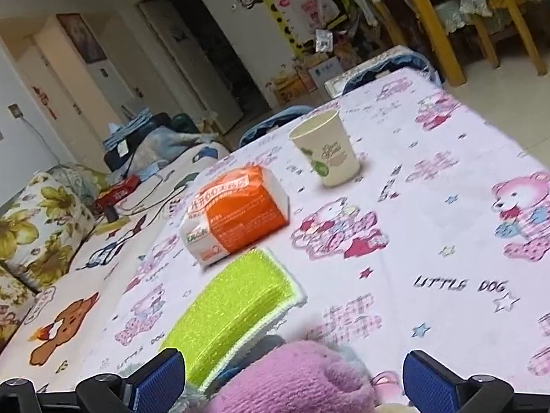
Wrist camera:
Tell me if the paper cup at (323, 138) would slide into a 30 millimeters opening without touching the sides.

no

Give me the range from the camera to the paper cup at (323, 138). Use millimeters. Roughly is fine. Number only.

439

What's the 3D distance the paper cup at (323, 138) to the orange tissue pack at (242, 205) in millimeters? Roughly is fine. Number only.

114

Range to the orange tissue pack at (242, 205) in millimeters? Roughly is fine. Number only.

439

